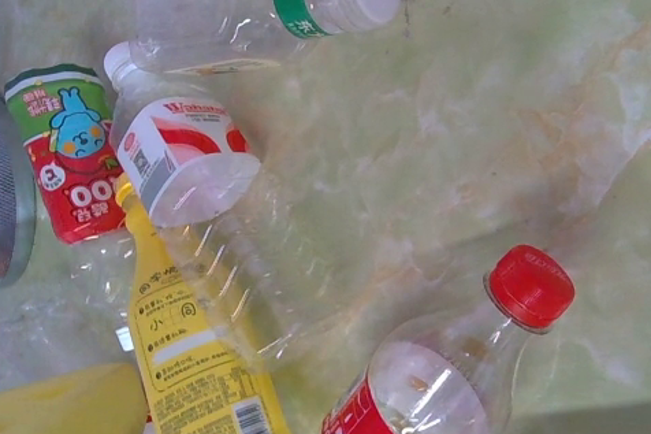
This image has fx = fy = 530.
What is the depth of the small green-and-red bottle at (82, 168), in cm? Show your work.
Physical size ≈ 12.4 cm
Edges: (44, 67), (107, 232)
Size in the image = √((107 − 44)² + (232 − 67)²) = 177 px
Distance from the camera = focal length × physical size ÷ size in the image = 530 × 12.4 ÷ 177 = 37.1 cm
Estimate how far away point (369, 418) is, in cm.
21.8
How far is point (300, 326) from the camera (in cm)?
31.5
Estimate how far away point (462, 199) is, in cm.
25.7
